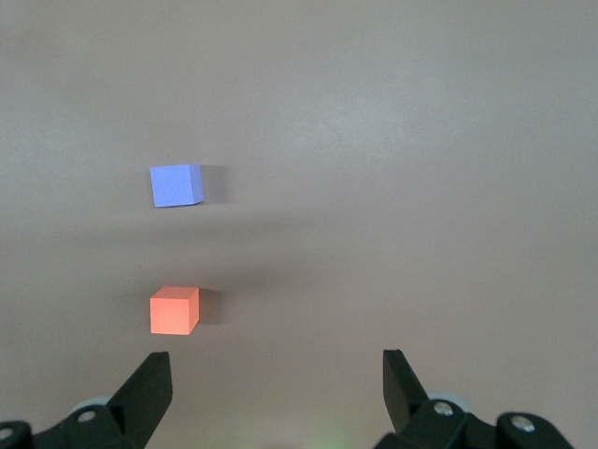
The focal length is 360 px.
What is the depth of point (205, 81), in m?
0.570
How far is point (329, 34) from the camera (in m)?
0.557
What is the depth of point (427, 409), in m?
0.106
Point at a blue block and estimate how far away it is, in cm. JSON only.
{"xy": [177, 186], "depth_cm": 53.6}
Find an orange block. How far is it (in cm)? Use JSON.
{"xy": [173, 304], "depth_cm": 57.2}
